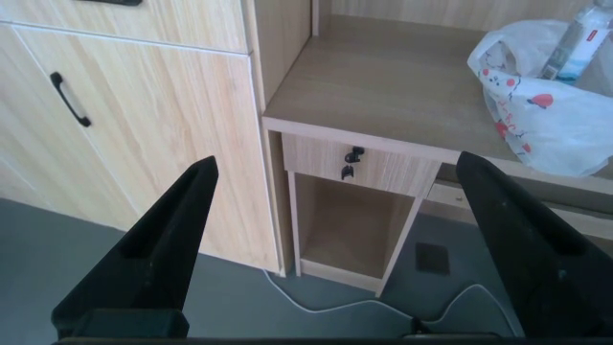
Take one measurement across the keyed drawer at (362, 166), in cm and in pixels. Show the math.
Physical size ~ 26.8 cm
Endpoints: (283, 151), (433, 180)
Apparent size = sqrt((433 - 283)**2 + (180 - 151)**2) = 153 px
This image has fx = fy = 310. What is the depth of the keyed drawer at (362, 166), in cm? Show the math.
Distance from the camera = focal length * physical size / apparent size = 310 * 26.8 / 153 = 54.3 cm
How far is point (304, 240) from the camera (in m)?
0.882
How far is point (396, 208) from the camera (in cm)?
84.1
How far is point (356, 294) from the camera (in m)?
0.951
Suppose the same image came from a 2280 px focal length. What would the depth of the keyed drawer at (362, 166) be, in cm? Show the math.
Distance from the camera = focal length * physical size / apparent size = 2280 * 26.8 / 153 = 399.4 cm
